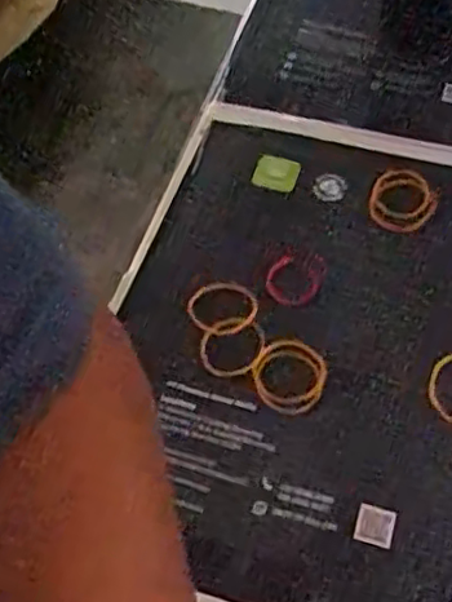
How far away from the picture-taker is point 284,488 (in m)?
0.343

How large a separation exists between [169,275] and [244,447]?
0.349 ft

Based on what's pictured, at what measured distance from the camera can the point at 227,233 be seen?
0.423m

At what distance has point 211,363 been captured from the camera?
14.91 inches

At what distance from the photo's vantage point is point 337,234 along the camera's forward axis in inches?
16.65

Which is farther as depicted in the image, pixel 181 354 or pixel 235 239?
pixel 235 239

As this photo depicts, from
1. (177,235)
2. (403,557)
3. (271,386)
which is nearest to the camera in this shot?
(403,557)

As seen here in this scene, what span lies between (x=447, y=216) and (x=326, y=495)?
170 mm

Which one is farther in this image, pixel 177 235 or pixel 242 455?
pixel 177 235

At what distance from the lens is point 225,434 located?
1.185 ft

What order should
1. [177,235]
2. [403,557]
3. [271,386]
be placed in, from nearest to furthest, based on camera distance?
1. [403,557]
2. [271,386]
3. [177,235]

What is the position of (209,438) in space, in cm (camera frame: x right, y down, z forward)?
(-0.8, 6.6, 36.1)

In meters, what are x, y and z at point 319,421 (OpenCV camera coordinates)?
(0.045, 0.058, 0.360)

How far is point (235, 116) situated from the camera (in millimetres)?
471

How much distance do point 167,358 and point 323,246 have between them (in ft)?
0.364

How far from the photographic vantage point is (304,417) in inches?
14.23

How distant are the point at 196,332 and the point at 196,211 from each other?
78 millimetres

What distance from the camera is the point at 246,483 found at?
13.66 inches

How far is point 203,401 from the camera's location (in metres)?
0.371

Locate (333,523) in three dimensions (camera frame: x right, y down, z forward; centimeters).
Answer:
(4.8, 9.9, 33.4)

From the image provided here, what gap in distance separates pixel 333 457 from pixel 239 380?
60 mm

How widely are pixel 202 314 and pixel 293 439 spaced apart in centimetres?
8.4
